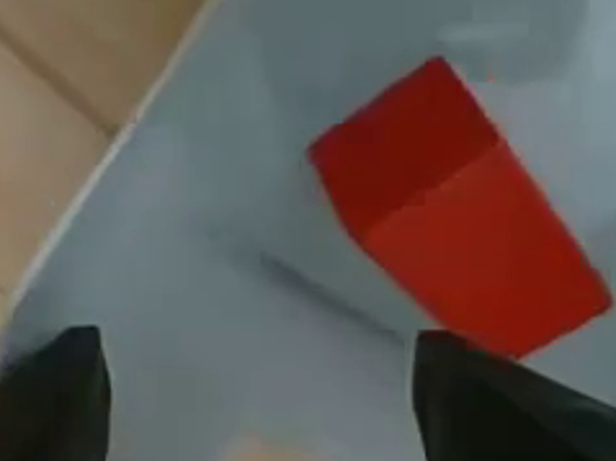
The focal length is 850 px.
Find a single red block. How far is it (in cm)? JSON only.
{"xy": [462, 209], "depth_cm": 13.6}
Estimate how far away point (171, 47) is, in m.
0.158
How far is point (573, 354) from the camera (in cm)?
18.0
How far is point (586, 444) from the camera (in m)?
0.073
